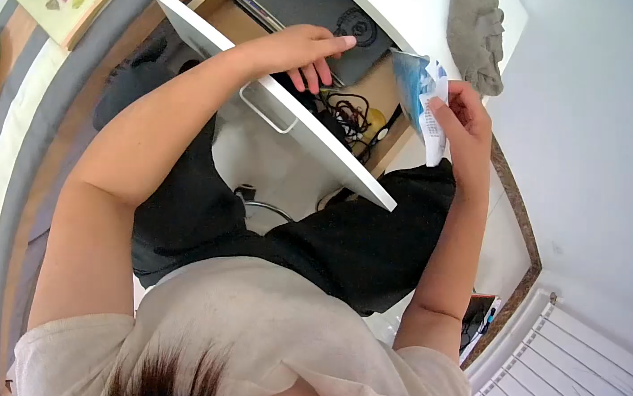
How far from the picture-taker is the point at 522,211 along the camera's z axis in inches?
42.52

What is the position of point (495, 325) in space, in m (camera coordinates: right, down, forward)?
(1.151, 0.821, 1.327)

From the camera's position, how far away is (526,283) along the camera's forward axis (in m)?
1.359

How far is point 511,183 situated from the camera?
999 mm

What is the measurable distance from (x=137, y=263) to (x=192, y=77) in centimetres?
27.8

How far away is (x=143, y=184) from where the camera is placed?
0.761 feet

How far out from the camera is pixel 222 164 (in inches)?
28.61

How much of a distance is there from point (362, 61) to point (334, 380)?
1.375ft

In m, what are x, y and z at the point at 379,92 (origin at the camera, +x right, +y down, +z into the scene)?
(0.120, -0.195, 0.476)

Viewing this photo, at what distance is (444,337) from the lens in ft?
1.003

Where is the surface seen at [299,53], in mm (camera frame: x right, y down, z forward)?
(-16, -149, 255)

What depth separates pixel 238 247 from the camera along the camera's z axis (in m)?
0.478

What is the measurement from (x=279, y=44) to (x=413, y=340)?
397 millimetres

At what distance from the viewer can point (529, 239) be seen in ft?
3.795

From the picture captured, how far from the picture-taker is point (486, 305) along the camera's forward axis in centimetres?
77.9

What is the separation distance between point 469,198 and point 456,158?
5.0 centimetres
